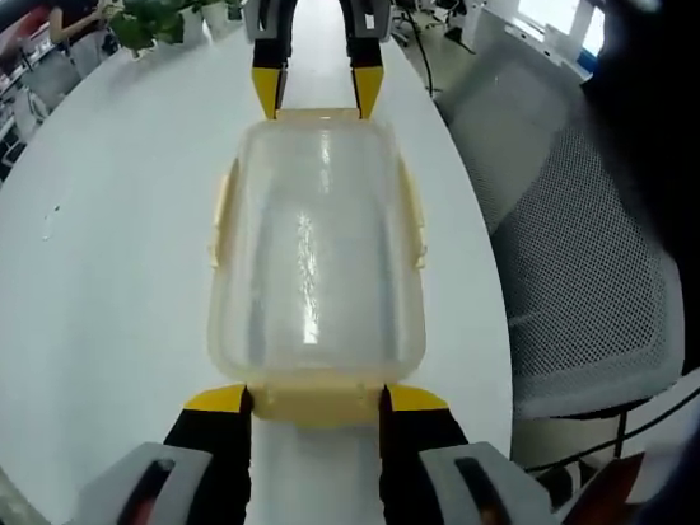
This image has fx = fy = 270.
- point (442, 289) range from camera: 22cm
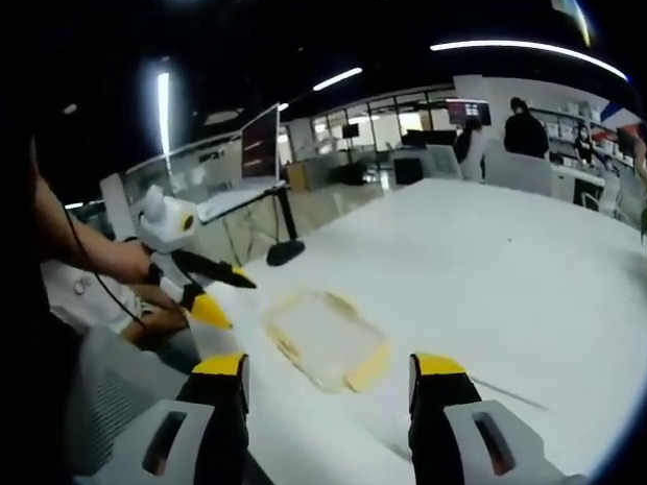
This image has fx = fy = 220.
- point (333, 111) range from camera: 505cm
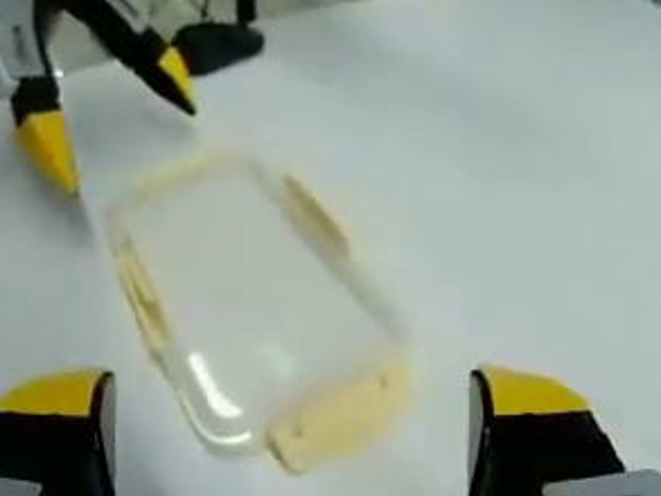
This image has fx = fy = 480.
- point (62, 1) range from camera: 24cm
